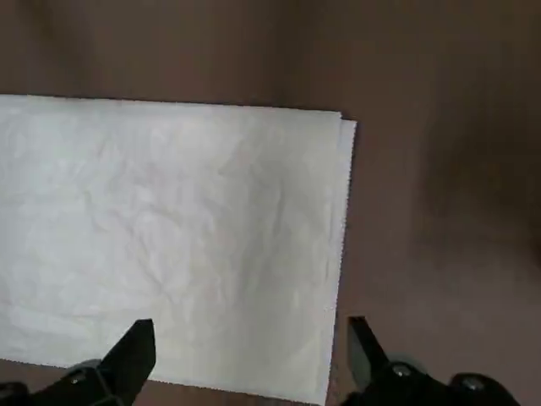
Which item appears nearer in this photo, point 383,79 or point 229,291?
point 383,79

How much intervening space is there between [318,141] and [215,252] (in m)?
0.239

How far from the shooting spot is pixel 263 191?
512mm

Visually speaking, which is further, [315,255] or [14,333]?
[14,333]

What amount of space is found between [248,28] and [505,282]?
54.4 cm

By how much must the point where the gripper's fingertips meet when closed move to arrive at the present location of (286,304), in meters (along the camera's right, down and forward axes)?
(0.033, 0.105, 0.363)

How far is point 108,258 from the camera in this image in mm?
545

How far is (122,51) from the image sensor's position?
1.688ft

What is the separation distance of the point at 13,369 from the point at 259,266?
1.614 feet

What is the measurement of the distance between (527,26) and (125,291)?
28.41 inches

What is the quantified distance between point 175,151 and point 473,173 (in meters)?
0.451

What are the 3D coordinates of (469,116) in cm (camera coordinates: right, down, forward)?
(28.7, -12.8, 47.0)

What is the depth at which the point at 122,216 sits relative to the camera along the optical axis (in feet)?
1.750

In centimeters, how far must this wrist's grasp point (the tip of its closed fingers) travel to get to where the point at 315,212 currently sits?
36.3

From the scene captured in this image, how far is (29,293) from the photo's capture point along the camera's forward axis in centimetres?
57.0

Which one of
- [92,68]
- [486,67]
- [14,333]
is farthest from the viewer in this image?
[14,333]

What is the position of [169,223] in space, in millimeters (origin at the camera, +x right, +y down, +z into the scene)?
(-165, 31, 530)

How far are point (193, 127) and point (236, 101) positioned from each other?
7.7 centimetres

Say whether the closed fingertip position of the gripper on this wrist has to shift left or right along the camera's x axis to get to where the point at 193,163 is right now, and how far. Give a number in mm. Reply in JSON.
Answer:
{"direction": "left", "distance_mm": 114}

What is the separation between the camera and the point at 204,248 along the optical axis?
531 millimetres

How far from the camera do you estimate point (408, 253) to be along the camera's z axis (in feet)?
1.631

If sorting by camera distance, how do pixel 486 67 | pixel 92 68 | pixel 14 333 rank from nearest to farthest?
pixel 486 67
pixel 92 68
pixel 14 333

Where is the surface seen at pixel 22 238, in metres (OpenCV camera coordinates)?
(-0.429, 0.059, 0.559)

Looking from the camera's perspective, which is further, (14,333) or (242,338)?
(14,333)

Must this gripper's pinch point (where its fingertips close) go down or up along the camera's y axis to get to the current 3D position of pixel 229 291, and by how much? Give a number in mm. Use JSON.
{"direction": "down", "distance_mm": 87}

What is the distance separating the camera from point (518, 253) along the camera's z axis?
1.577 feet

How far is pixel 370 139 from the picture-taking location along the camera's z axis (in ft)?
1.603
